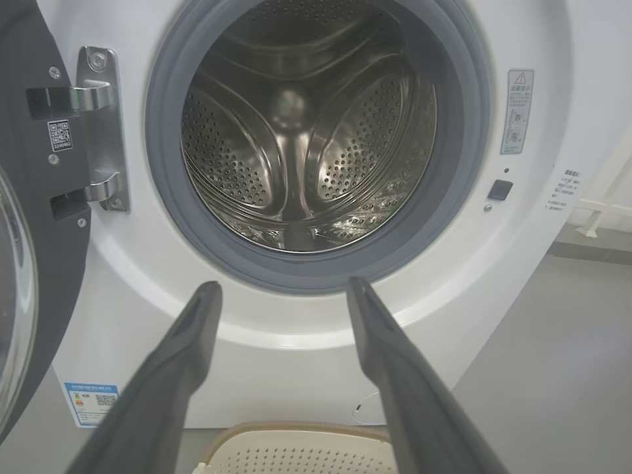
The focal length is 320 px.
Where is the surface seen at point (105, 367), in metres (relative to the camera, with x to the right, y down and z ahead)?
(-0.253, 0.158, 0.374)

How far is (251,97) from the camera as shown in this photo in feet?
1.776

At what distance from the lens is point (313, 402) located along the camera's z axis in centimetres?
48.6

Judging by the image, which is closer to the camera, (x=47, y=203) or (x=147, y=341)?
(x=47, y=203)

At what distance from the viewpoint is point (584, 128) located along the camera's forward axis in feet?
1.046

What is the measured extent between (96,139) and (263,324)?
0.882 feet

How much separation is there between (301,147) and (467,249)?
339 mm

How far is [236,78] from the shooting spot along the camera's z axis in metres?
0.519

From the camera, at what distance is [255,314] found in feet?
1.296

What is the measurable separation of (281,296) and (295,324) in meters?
0.050

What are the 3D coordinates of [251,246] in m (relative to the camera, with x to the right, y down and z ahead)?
(-0.078, 0.012, 0.387)

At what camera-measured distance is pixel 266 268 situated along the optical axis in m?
0.374

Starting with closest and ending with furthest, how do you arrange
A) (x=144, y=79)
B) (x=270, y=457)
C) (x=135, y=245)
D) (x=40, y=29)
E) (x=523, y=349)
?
(x=40, y=29)
(x=144, y=79)
(x=135, y=245)
(x=270, y=457)
(x=523, y=349)

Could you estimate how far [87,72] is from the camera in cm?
22.4

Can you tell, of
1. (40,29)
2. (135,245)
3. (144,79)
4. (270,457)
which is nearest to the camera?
(40,29)

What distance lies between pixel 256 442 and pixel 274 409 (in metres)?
0.081

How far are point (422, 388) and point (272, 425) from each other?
1.278ft

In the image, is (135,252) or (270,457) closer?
(135,252)

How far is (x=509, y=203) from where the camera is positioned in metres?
0.373

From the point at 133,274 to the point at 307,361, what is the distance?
0.240 m

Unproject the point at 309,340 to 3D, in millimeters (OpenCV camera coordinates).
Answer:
(-9, 133, 423)

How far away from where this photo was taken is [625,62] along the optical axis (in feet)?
0.950

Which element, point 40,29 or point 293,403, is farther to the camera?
point 293,403
